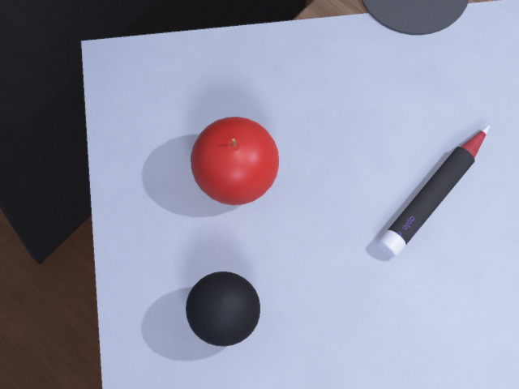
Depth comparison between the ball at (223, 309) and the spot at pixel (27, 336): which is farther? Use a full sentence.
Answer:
Of the ball at (223, 309) and the spot at pixel (27, 336), the more remote from the camera is the spot at pixel (27, 336).
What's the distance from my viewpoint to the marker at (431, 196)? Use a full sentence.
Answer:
The marker at (431, 196) has a depth from the camera of 90.1 cm.
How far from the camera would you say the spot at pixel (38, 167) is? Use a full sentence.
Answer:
In camera coordinates, the spot at pixel (38, 167) has a depth of 154.5 cm.
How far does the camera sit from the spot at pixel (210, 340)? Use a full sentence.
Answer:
Measured from the camera, the spot at pixel (210, 340) is 84.5 cm away.
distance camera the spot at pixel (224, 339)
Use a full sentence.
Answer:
In this image, the depth of the spot at pixel (224, 339) is roughly 84.1 cm.
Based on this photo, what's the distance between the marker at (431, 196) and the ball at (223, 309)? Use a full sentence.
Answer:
A straight line from the marker at (431, 196) to the ball at (223, 309) would be 19.6 cm long.
